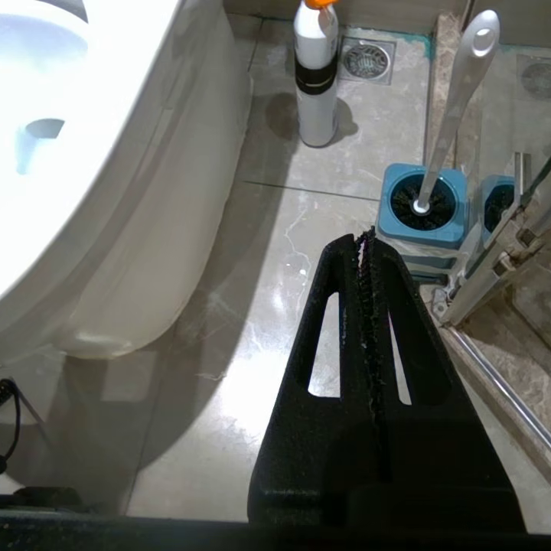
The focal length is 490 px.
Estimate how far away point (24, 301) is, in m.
0.34
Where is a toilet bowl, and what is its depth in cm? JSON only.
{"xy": [34, 119], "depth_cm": 57.7}
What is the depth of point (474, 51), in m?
0.35
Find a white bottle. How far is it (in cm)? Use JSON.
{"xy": [323, 52], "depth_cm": 64.3}
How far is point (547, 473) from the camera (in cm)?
60.8
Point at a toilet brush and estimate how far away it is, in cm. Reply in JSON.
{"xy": [425, 207], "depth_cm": 58.7}
